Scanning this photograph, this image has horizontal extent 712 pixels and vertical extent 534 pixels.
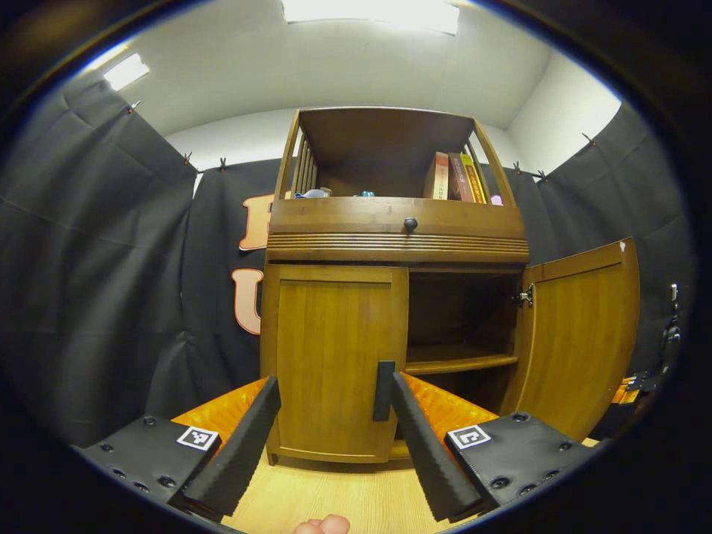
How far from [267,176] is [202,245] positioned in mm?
532

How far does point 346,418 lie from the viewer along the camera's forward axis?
377 millimetres

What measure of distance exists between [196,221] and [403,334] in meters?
1.129

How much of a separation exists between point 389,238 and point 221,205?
3.348ft

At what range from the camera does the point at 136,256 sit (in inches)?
24.93

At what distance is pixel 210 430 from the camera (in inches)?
2.61

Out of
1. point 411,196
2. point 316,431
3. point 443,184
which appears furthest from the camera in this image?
point 411,196

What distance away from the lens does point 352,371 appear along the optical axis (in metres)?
0.401

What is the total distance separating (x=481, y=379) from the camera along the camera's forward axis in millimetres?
545

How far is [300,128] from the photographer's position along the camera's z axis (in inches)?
27.14

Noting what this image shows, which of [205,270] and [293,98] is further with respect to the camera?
[293,98]

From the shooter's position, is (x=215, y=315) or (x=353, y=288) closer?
(x=353, y=288)

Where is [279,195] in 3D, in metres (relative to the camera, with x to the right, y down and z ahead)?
(-0.175, -0.191, 0.511)

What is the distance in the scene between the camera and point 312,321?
422mm

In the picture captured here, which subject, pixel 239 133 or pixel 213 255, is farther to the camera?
pixel 239 133

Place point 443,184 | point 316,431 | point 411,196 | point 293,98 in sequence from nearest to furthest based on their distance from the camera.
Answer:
point 316,431 < point 443,184 < point 411,196 < point 293,98

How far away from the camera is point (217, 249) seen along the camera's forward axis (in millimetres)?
1007

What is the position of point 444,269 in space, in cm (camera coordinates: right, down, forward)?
(17.7, 0.6, 44.9)

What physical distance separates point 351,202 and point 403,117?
494 mm

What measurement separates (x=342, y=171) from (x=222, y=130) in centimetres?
181.3

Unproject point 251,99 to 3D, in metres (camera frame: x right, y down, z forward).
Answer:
(-0.968, -1.894, 1.613)

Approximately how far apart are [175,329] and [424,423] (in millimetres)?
1093

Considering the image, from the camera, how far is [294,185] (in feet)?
2.081
